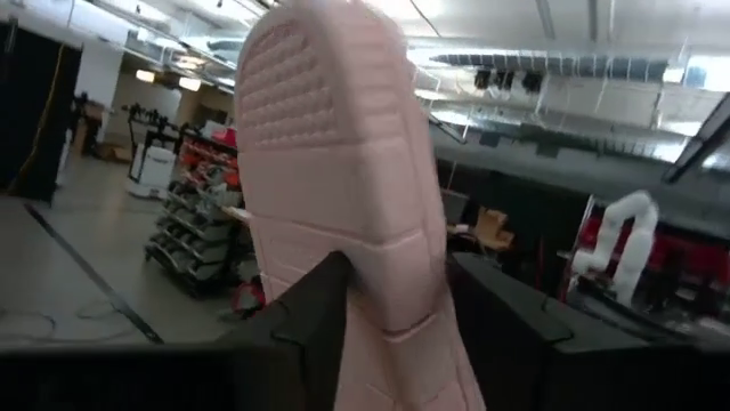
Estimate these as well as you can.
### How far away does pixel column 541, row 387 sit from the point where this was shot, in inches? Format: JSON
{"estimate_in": 2.4}

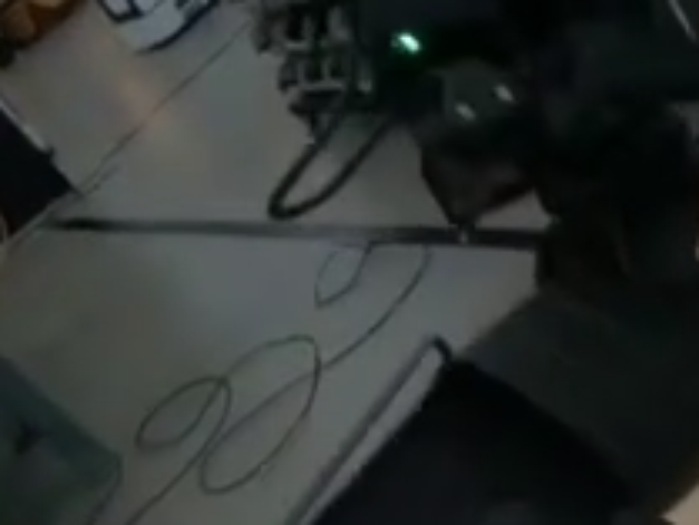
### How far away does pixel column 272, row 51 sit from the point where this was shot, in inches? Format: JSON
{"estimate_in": 152.6}

